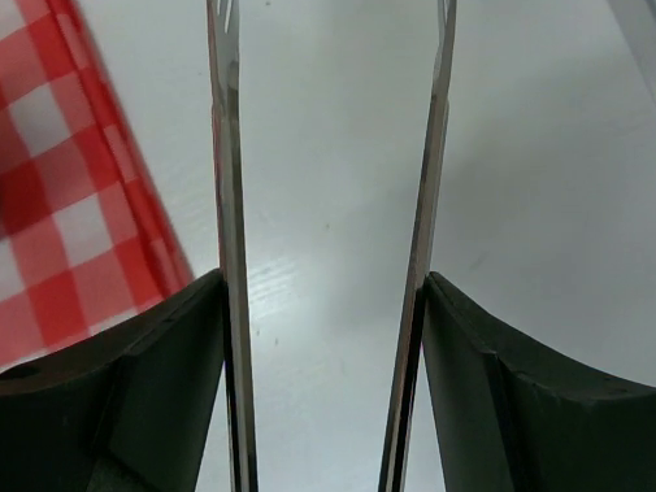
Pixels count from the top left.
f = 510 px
<question>Say whether point (450,253) is located less than 32 cm from the camera that shot this.</question>
<answer>yes</answer>
<question>Camera-to-point (470,188) range?</question>
<answer>25.1 cm</answer>
<question>How far into the scene is point (85,153), counting from the camera?</question>
<answer>26.8 cm</answer>
<question>Depth estimate for point (415,421), please.</question>
<answer>26.0 cm</answer>
